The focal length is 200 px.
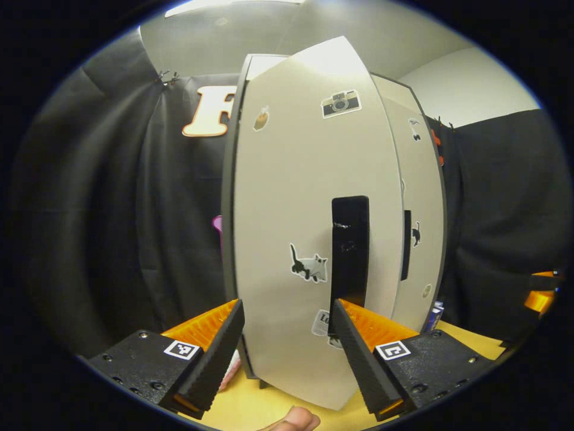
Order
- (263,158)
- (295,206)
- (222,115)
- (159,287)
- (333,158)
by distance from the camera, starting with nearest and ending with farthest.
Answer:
(333,158) → (295,206) → (263,158) → (159,287) → (222,115)

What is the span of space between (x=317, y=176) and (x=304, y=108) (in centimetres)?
11.6

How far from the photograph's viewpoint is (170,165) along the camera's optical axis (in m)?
0.606

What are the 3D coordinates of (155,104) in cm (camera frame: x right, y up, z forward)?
(-58.4, 56.0, 55.0)

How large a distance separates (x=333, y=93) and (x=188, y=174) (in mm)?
608

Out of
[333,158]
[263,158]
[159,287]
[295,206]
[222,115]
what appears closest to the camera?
[333,158]

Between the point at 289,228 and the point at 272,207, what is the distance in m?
0.042

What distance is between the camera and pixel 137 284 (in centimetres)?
45.6

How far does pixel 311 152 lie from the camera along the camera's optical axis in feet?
0.692

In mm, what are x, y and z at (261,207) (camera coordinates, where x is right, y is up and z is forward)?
(-35, 13, 263)

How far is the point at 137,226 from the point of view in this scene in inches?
20.56

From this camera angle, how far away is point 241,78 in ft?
1.059

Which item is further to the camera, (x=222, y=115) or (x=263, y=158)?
(x=222, y=115)

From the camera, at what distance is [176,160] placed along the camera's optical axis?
611 millimetres

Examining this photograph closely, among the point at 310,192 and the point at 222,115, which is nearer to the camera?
the point at 310,192

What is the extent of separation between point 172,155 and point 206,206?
0.899 ft

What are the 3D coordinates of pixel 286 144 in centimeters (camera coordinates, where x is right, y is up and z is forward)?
(-0.1, 10.7, 23.8)

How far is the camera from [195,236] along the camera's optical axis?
64.2 centimetres

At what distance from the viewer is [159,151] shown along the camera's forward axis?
0.589 meters

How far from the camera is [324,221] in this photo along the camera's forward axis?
0.647 feet

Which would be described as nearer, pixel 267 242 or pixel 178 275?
pixel 267 242

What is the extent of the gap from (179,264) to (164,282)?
106mm

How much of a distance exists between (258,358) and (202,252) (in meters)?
0.482
